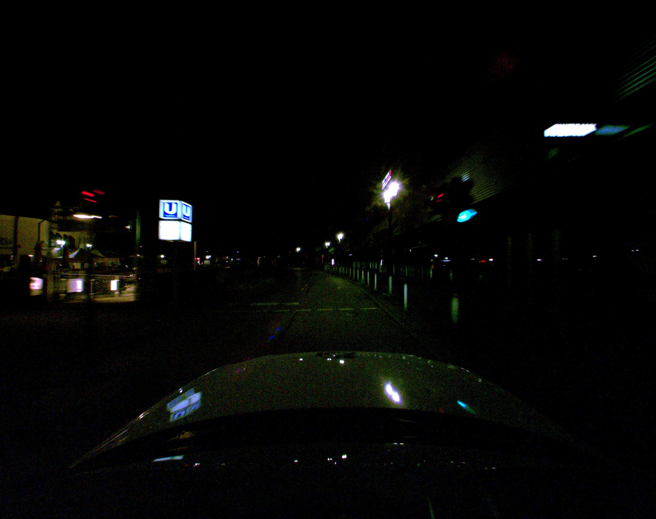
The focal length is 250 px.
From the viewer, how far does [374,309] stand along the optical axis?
7748 millimetres

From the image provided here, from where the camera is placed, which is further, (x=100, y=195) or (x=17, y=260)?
(x=17, y=260)

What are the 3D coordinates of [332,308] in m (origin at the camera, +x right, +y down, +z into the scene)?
(0.01, 1.63, 8.09)

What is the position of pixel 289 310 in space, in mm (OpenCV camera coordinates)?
(-1381, 1657, 7836)

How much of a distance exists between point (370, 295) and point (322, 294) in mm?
2381

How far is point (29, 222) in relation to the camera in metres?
28.8

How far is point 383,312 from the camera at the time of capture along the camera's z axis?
7.31 metres

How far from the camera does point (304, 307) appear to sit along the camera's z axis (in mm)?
8423

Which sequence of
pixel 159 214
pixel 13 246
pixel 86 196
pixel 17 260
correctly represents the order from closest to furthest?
1. pixel 86 196
2. pixel 159 214
3. pixel 13 246
4. pixel 17 260

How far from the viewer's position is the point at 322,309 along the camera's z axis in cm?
804

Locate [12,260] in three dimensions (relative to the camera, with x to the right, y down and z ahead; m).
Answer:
(-40.35, 0.29, 30.88)

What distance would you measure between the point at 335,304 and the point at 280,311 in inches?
77.7

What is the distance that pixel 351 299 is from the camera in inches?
383

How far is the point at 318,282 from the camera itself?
18672 millimetres

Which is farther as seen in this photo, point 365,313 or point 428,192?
point 365,313

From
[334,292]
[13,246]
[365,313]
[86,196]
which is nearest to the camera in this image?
[86,196]

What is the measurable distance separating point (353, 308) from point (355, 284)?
7512mm

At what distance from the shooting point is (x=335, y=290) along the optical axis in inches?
512

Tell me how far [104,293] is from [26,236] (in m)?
29.0

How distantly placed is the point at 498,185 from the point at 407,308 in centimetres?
419

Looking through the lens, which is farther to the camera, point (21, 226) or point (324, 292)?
point (21, 226)

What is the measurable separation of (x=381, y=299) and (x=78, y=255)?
42135mm

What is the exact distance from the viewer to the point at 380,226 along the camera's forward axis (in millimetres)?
22179
